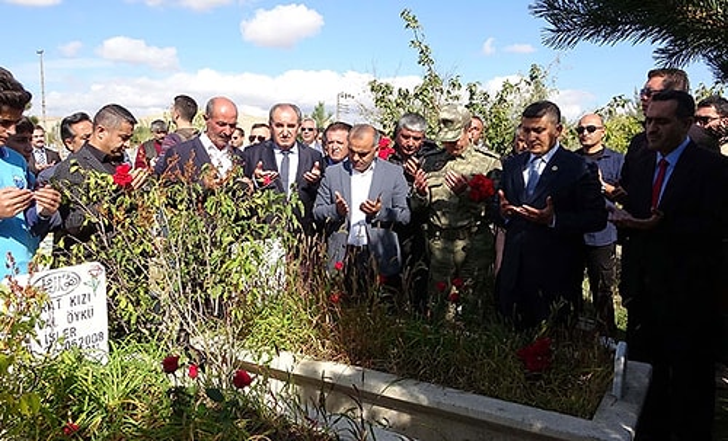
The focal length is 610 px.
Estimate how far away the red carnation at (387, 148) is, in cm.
509.4
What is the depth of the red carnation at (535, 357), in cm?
305.7
